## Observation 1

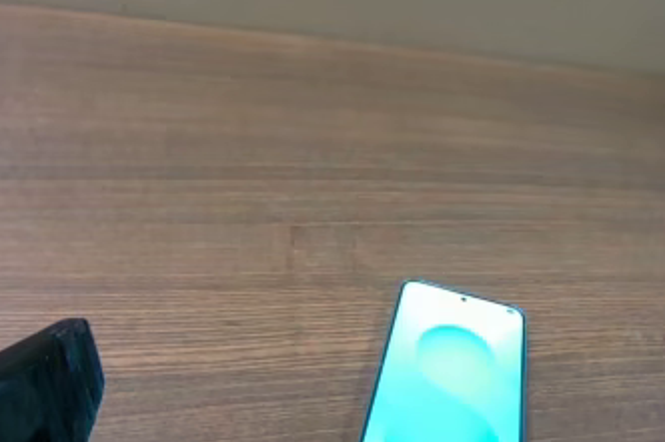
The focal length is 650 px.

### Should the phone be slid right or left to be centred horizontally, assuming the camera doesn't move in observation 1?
left

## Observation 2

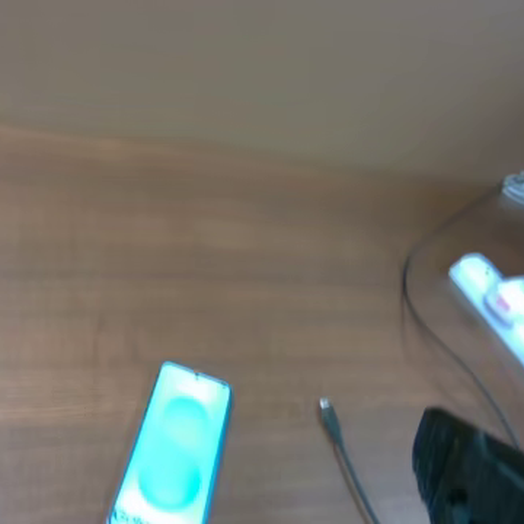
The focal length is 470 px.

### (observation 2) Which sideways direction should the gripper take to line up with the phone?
left

